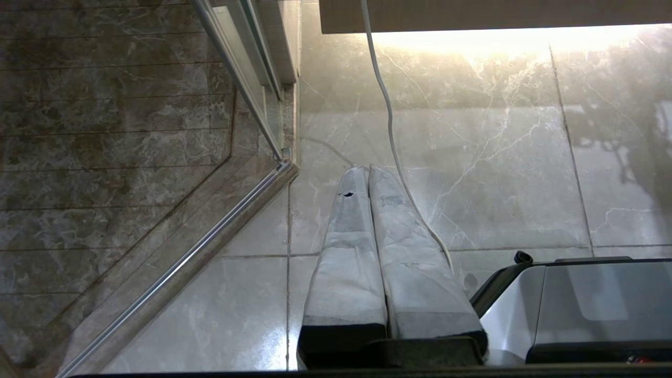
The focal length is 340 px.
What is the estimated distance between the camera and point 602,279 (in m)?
0.390

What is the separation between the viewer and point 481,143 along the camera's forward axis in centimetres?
67.0

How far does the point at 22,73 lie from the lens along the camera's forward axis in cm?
69.0

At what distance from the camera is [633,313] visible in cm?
37.9

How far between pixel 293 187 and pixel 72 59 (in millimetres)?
531

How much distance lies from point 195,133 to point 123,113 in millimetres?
150

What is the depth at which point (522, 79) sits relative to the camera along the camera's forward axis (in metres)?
0.708

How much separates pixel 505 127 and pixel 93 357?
838mm

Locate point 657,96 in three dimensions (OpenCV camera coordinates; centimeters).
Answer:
(68.6, -20.1, 71.0)

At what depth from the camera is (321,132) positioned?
676 millimetres

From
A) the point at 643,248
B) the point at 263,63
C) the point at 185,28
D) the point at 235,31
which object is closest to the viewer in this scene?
the point at 235,31

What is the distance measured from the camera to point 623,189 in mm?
646

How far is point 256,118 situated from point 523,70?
598mm

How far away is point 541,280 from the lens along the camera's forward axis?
389 mm

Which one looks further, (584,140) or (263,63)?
(584,140)

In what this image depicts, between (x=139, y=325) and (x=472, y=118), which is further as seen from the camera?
(x=472, y=118)

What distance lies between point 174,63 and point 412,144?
511 millimetres

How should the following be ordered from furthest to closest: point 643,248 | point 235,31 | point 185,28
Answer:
point 185,28 > point 643,248 > point 235,31

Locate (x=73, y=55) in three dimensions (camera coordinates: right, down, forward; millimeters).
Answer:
(-533, -280, 701)

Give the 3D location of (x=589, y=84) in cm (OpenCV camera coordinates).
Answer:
(54.4, -22.7, 70.9)

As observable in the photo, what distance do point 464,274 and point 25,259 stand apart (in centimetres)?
77.1

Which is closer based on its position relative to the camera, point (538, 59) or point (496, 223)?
point (496, 223)

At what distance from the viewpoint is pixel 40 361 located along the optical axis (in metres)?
0.550
